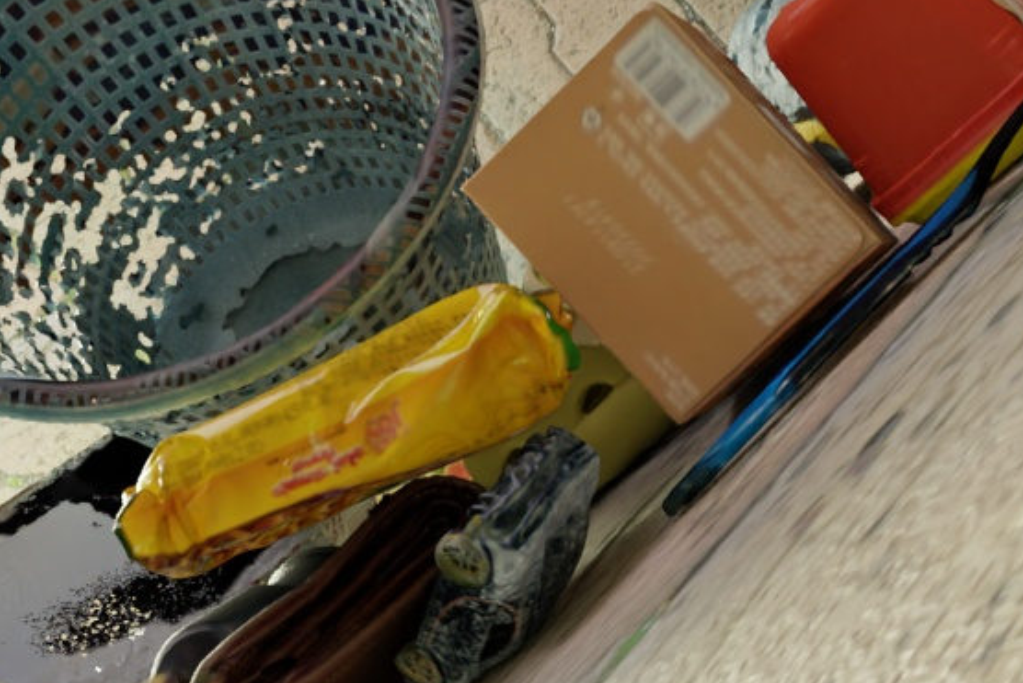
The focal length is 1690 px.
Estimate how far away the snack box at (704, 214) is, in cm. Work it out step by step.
Edges: (561, 87), (790, 330)
Actual size ≈ 10.0 cm
Apparent size = √((790 − 561)² + (330 − 87)²) = 334 px
Depth = focal length × actual size ÷ apparent size = 1690 × 10.0 ÷ 334 = 50.6 cm
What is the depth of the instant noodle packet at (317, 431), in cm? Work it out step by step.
Edges: (120, 543), (570, 319)
Actual size ≈ 14.3 cm
Apparent size = √((570 − 120)² + (543 − 319)²) = 503 px
Depth = focal length × actual size ÷ apparent size = 1690 × 14.3 ÷ 503 = 48.0 cm
